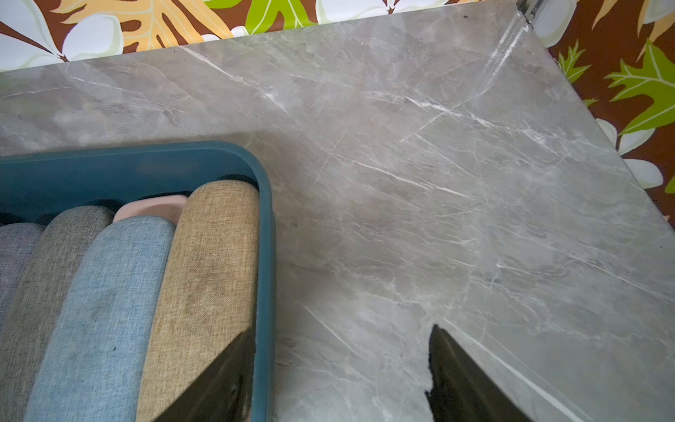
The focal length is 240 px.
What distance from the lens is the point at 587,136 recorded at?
26.4 cm

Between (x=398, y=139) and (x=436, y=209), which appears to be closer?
(x=436, y=209)

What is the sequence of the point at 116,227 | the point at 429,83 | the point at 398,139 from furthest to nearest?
1. the point at 429,83
2. the point at 398,139
3. the point at 116,227

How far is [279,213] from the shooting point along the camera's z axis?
0.242 meters

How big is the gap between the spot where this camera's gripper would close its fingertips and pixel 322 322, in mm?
117

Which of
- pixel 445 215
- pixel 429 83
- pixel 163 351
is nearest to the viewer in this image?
pixel 163 351

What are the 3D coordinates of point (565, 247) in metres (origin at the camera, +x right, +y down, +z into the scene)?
(0.215, 0.032, 0.221)

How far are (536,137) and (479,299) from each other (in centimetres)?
18.8

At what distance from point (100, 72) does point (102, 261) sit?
1.030 ft

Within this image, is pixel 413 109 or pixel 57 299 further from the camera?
pixel 413 109

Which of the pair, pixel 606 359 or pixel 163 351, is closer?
pixel 163 351

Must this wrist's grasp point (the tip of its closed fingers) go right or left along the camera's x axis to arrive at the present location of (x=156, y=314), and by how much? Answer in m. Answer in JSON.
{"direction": "left", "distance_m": 0.108}

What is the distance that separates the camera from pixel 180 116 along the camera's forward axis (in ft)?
0.957

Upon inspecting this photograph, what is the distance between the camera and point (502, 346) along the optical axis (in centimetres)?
19.4

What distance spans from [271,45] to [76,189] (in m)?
0.273

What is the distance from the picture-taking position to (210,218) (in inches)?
6.54

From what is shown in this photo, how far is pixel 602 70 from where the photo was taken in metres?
0.314

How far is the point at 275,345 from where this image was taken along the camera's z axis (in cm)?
19.9

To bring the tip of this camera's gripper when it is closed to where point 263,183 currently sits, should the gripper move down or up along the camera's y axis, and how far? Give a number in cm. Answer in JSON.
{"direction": "up", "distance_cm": 6.9}

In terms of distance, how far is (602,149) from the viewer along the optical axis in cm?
25.7

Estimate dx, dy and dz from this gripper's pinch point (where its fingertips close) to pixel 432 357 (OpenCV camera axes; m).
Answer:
(0.037, 0.002, -0.004)

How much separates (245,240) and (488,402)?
0.479ft

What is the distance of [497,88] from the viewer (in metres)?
0.293

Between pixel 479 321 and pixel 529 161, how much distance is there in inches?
6.69

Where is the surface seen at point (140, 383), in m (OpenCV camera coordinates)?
(-0.112, 0.092, 0.135)

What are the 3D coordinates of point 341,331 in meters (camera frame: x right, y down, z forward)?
(0.004, 0.096, 0.201)

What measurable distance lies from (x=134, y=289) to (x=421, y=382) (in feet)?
0.706
